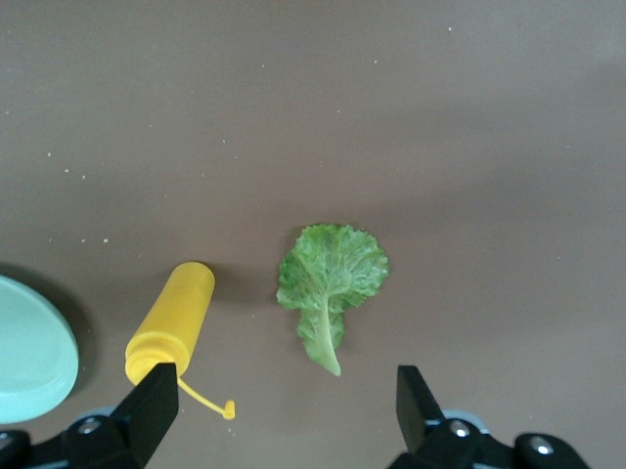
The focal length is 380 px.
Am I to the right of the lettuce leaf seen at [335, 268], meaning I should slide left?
Nope.
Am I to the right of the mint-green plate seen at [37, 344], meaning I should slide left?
Yep.
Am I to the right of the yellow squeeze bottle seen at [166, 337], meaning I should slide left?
Yep.
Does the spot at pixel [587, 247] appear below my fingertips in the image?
Nope.
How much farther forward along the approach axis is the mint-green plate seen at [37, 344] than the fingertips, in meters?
0.255 m from the fingertips.
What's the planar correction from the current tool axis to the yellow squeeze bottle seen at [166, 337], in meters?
It's 0.102 m left and 0.032 m down in the gripper's frame.
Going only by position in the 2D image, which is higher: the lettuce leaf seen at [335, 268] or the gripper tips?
In the 2D image, the lettuce leaf seen at [335, 268] appears higher than the gripper tips.
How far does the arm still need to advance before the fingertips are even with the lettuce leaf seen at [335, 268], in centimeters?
23.9 cm forward.
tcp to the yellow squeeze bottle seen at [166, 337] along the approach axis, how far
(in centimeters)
Approx. 12.3 cm.
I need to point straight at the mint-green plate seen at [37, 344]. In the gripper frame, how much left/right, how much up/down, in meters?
In the tool frame, pointing the fingers straight at the mint-green plate seen at [37, 344] calls for a shift of 0.302 m left and 0.093 m down.
